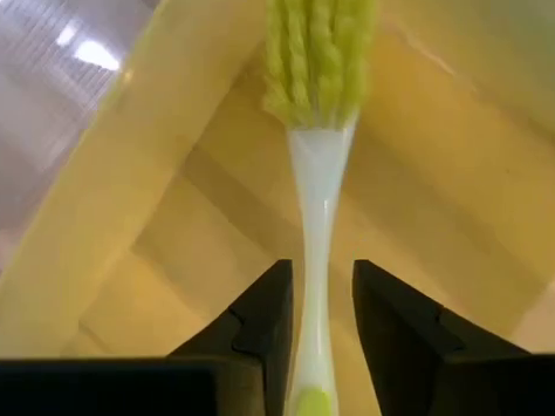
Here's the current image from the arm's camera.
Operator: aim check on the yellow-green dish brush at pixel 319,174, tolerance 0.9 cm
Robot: no
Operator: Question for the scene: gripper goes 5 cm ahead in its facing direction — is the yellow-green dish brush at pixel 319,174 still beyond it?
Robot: no
